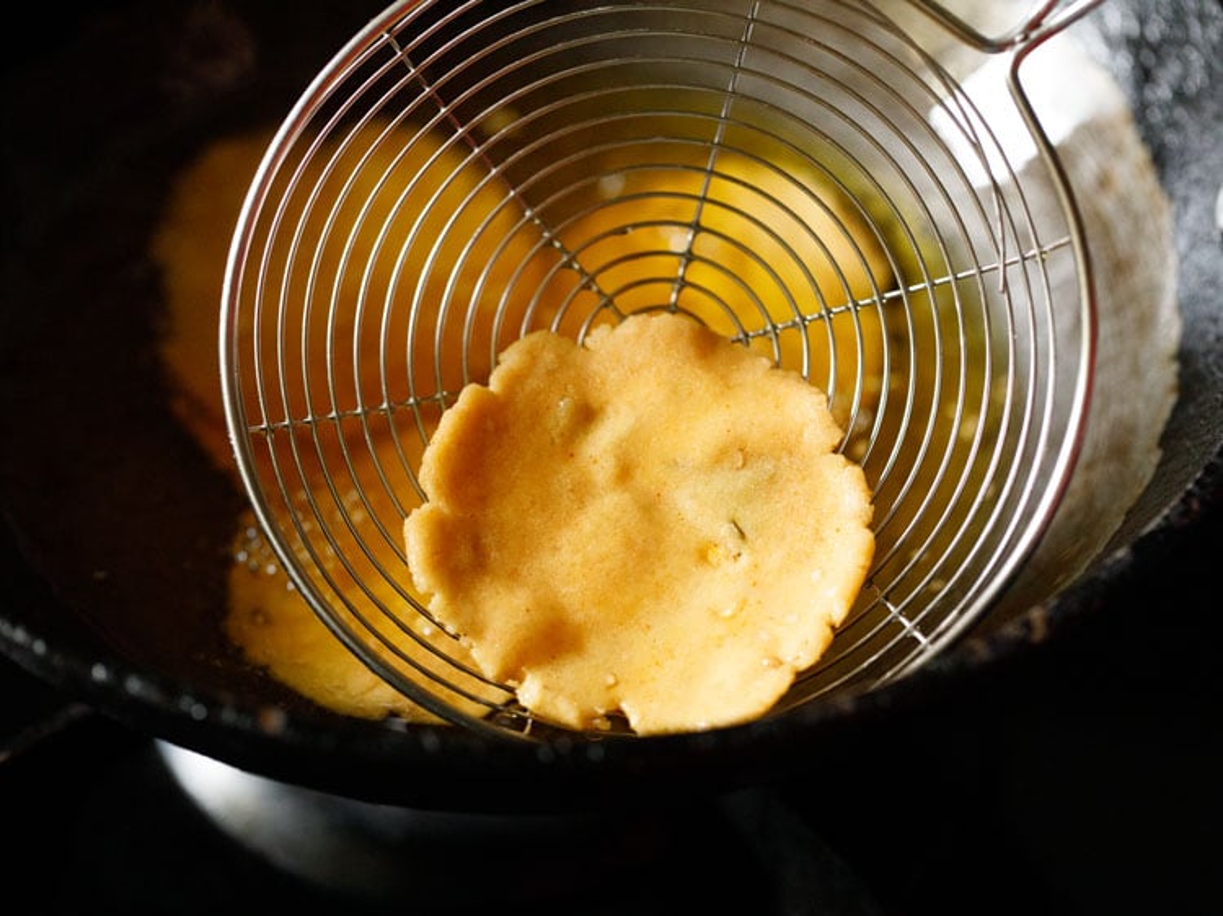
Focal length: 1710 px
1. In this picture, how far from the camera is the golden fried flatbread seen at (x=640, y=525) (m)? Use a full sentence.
From where the picture was taken, the golden fried flatbread seen at (x=640, y=525) is about 0.297 m away.
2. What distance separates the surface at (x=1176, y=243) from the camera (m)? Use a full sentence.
The depth of the surface at (x=1176, y=243) is 0.321 m.
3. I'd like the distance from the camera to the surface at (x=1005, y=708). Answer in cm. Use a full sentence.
Along the camera's viewing axis, the surface at (x=1005, y=708) is 33.0 cm out.
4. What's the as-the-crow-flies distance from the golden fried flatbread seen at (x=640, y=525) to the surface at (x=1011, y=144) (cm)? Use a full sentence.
From the golden fried flatbread seen at (x=640, y=525) to the surface at (x=1011, y=144) it is 10.8 cm.
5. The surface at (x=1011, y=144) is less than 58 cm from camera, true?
Yes
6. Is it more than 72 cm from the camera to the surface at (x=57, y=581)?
No
